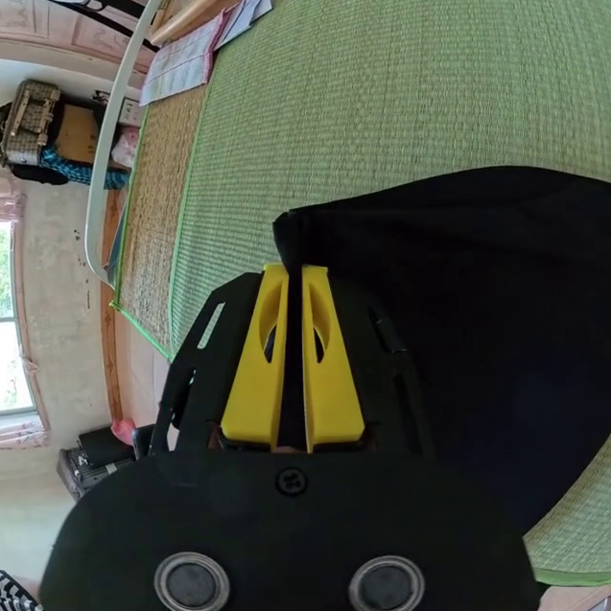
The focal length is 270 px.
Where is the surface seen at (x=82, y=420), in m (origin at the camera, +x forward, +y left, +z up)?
(2.717, 2.980, -1.673)

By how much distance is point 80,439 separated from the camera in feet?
8.704

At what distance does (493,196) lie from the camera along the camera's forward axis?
0.554 ft

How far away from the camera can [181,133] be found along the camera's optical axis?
44.4cm

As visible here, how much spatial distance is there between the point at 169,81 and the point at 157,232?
381 millimetres

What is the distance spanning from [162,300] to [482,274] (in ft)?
1.810

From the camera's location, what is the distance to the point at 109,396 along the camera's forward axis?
295.2 cm

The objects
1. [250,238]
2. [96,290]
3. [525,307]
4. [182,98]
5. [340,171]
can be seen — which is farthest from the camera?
[96,290]

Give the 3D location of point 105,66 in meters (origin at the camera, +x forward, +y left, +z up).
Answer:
(0.979, 1.311, 1.514)

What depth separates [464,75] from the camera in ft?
0.538

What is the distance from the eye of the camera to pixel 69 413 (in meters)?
2.545

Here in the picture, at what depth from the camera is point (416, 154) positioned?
0.210 meters

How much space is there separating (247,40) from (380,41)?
0.270 meters

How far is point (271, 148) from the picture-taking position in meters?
0.308

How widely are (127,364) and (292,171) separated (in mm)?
3214

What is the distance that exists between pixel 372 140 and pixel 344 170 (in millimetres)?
43

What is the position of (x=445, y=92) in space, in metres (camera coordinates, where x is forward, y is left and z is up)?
(0.180, -0.136, 0.193)

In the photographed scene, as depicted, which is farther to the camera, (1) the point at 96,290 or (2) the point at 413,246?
(1) the point at 96,290

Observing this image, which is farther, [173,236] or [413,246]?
[173,236]

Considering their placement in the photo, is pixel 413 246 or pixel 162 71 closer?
pixel 413 246

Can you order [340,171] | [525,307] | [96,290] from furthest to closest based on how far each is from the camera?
[96,290] → [340,171] → [525,307]

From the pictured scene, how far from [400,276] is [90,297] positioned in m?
3.255

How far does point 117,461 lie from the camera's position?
9.277ft
